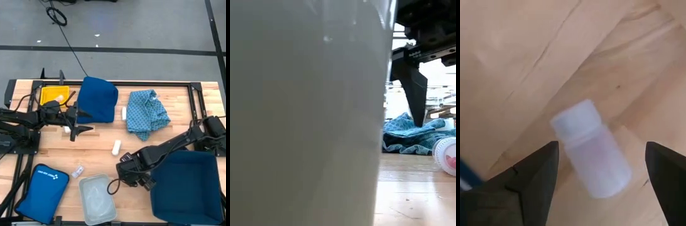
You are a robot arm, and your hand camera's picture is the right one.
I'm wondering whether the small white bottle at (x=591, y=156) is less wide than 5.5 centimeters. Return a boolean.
True
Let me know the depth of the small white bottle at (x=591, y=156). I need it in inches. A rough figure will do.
Approx. 5 inches
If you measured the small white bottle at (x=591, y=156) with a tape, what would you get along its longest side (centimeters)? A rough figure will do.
Approx. 7 centimeters
